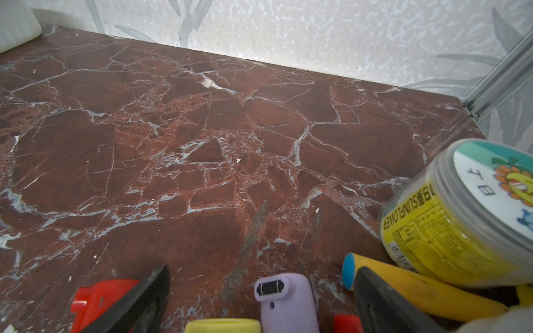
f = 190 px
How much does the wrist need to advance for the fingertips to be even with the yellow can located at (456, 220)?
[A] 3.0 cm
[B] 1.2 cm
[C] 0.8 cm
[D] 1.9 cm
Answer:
[A]
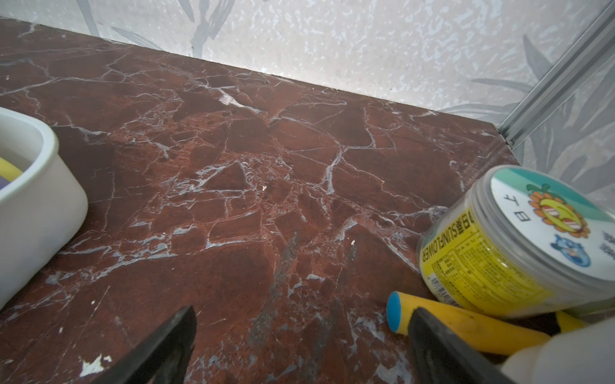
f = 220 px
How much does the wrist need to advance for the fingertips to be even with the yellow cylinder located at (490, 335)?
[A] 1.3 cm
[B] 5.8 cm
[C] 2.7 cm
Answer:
[C]
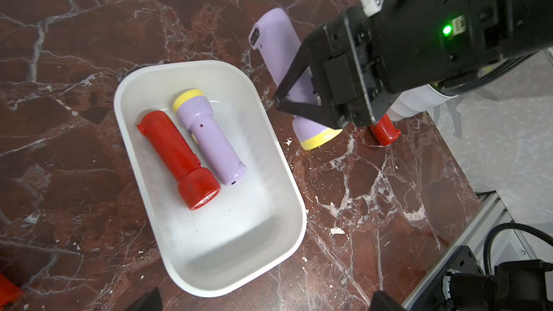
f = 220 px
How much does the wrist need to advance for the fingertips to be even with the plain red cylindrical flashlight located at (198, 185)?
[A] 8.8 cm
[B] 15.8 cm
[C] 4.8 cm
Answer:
[B]
